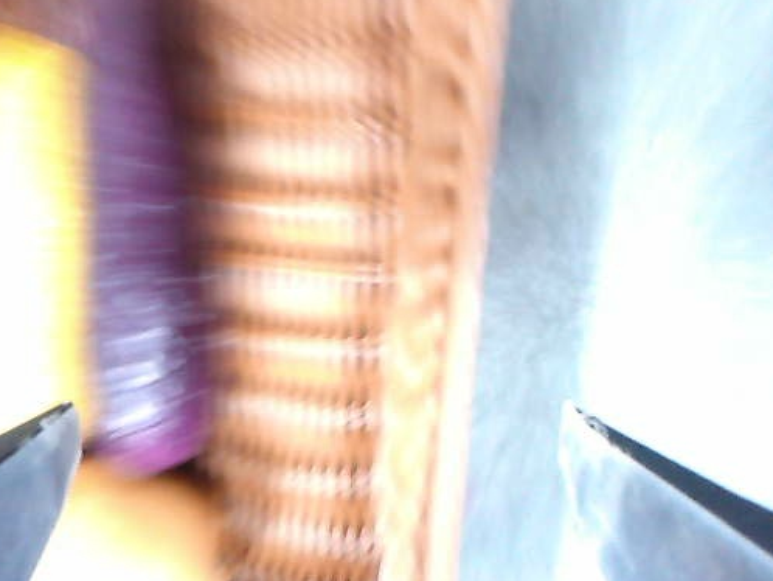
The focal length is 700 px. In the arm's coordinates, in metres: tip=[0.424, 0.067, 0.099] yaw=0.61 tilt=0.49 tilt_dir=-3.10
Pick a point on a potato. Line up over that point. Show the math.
Potato: at (121, 569)
Going straight down, the gripper lands at: (439, 350)
Error right in the picture ≈ -0.012 m
Error up in the picture ≈ -0.010 m
Picture right, in the arm's axes = (cos(yaw), sin(yaw)) = (cos(0.61), sin(0.61)) = (0.820, 0.573)
Picture up, in the arm's axes = (-sin(yaw), cos(yaw)) = (-0.573, 0.820)
Move = error right · picture right + error up · picture up = -0.012 · (0.820, 0.573) + (-0.010) · (-0.573, 0.820) = (-0.004, -0.015) m
Target = tip + move = (0.424, 0.067) + (-0.004, -0.015) = (0.420, 0.052) m
Length of the move = √((-0.004)² + (-0.015)²) = 0.016 m
Lined up before moving (within 0.02 m)? 0.016 < 0.02, so yes
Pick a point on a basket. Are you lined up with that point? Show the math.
Basket: at (323, 305)
Going straight down, the gripper lands at: (439, 350)
Error right in the picture ≈ -0.036 m
Error up in the picture ≈ 0.012 m
Picture right, in the arm's axes = (cos(yaw), sin(yaw)) = (cos(0.61), sin(0.61)) = (0.820, 0.573)
Picture up, in the arm's axes = (-sin(yaw), cos(yaw)) = (-0.573, 0.820)
Move = error right · picture right + error up · picture up = -0.036 · (0.820, 0.573) + 0.012 · (-0.573, 0.820) = (-0.036, -0.011) m
Target = tip + move = (0.424, 0.067) + (-0.036, -0.011) = (0.388, 0.056) m
Length of the move = √((-0.036)² + (-0.011)²) = 0.038 m
Lined up (within 0.02 m)? 0.038 ≥ 0.02, so no
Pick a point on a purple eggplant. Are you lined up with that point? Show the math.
Purple eggplant: at (145, 227)
Going straight down, the gripper lands at: (439, 350)
Error right in the picture ≈ -0.072 m
Error up in the picture ≈ 0.035 m
Picture right, in the arm's axes = (cos(yaw), sin(yaw)) = (cos(0.61), sin(0.61)) = (0.820, 0.573)
Picture up, in the arm's axes = (-sin(yaw), cos(yaw)) = (-0.573, 0.820)
Move = error right · picture right + error up · picture up = -0.072 · (0.820, 0.573) + 0.035 · (-0.573, 0.820) = (-0.079, -0.013) m
Target = tip + move = (0.424, 0.067) + (-0.079, -0.013) = (0.345, 0.054) m
Length of the move = √((-0.079)² + (-0.013)²) = 0.080 m
Lined up (within 0.02 m)? 0.080 ≥ 0.02, so no
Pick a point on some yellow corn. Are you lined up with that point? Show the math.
Yellow corn: at (5, 227)
Going straight down, the gripper lands at: (439, 350)
Error right in the picture ≈ -0.118 m
Error up in the picture ≈ 0.034 m
Picture right, in the arm's axes = (cos(yaw), sin(yaw)) = (cos(0.61), sin(0.61)) = (0.820, 0.573)
Picture up, in the arm's axes = (-sin(yaw), cos(yaw)) = (-0.573, 0.820)
Move = error right · picture right + error up · picture up = -0.118 · (0.820, 0.573) + 0.034 · (-0.573, 0.820) = (-0.116, -0.040) m
Target = tip + move = (0.424, 0.067) + (-0.116, -0.040) = (0.308, 0.027) m
Length of the move = √((-0.116)² + (-0.040)²) = 0.123 m
Lined up (within 0.02 m)? 0.123 ≥ 0.02, so no
